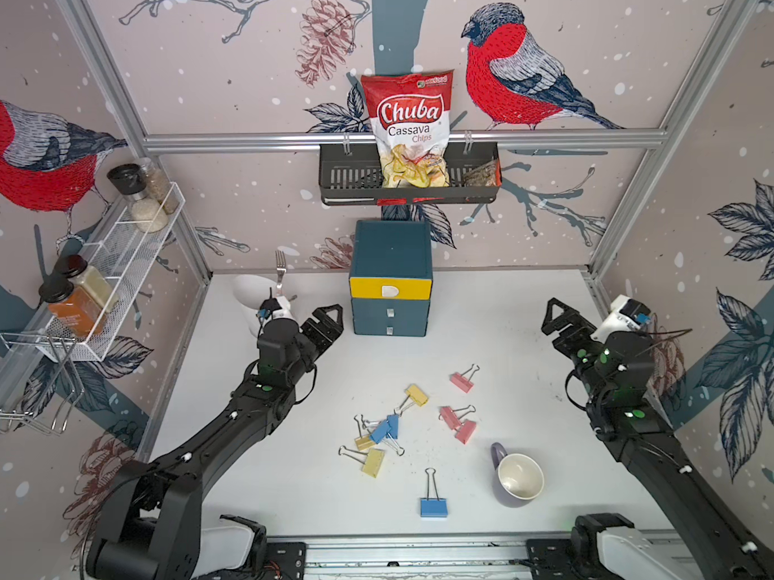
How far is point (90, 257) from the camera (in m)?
0.757
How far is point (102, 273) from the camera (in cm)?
70.3
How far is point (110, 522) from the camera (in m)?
0.426
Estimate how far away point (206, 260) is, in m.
1.246
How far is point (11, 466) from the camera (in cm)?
64.0
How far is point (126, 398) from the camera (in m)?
0.914
